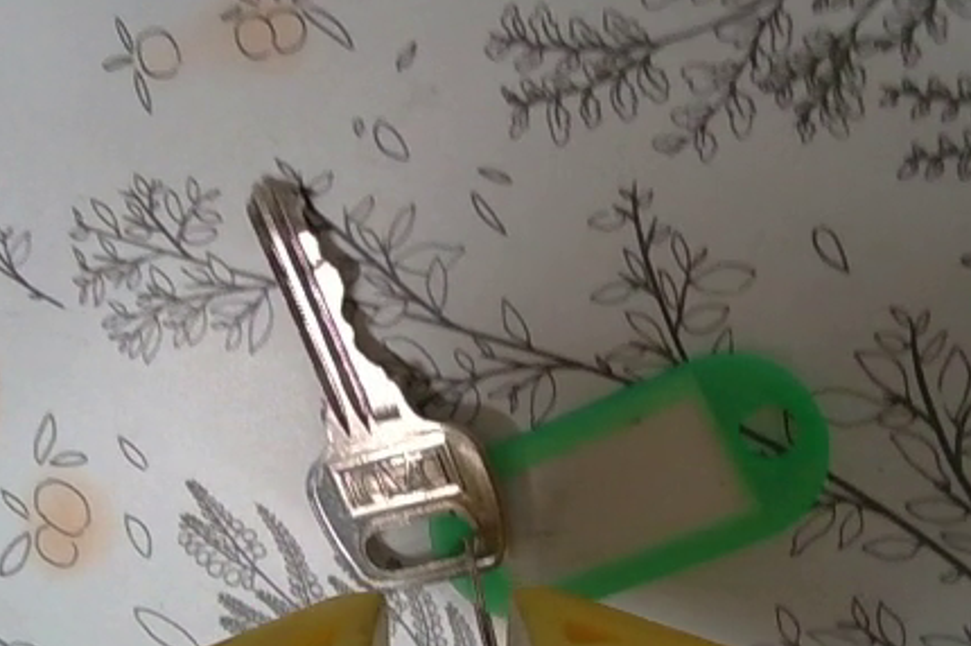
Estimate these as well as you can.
Q1. On the horizontal interval spanning the centers of the metal key at pixel (x=394, y=470) and the green plastic tag at pixel (x=590, y=486), which end, left or right, is the green plastic tag at pixel (x=590, y=486) at?
A1. Right.

Q2. If I tell a helper to swap the green plastic tag at pixel (x=590, y=486) with the metal key at pixel (x=394, y=470), in which direction would they carry the green plastic tag at pixel (x=590, y=486) across the image, left or right?
A2. Left.

